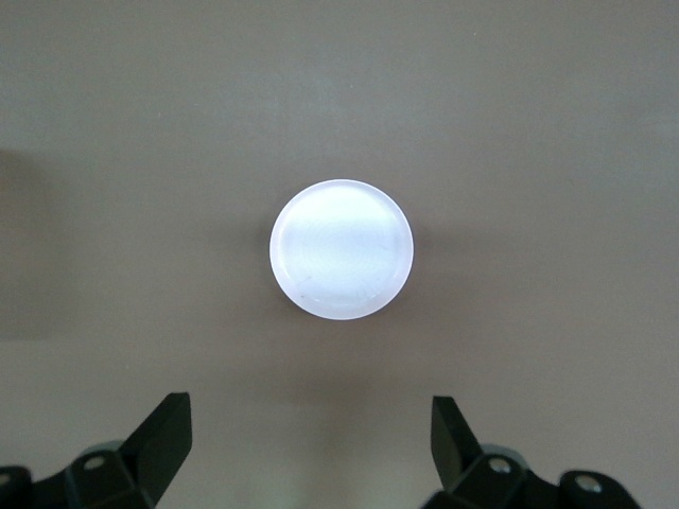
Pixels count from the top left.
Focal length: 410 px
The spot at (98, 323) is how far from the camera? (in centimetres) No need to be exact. 56 centimetres
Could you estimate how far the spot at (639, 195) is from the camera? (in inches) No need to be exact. 21 inches
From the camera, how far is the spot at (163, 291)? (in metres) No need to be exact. 0.55 metres
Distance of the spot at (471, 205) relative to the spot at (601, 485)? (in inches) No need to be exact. 18 inches
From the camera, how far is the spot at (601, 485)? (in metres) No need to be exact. 0.09 metres
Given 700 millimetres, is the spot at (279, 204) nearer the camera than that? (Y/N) Y
